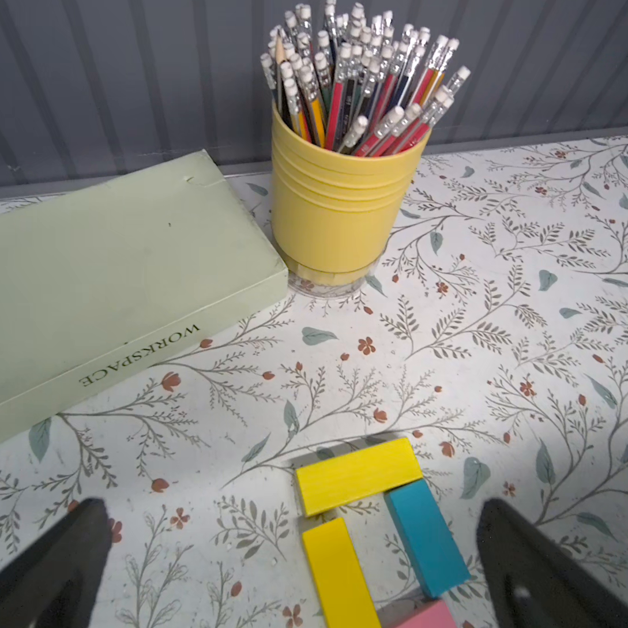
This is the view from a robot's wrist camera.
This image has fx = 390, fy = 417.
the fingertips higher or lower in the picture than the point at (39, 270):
Lower.
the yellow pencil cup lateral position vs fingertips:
1.2 inches to the right.
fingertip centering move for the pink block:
3.4 inches to the right and 7.1 inches down.
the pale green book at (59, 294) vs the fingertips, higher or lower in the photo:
Higher.
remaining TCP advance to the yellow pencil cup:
8.2 inches.
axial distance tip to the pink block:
2.6 inches.
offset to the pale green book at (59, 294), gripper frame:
7.3 inches to the left, 2.0 inches down and 8.5 inches forward.
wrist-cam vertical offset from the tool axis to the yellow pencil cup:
1.0 inches up.
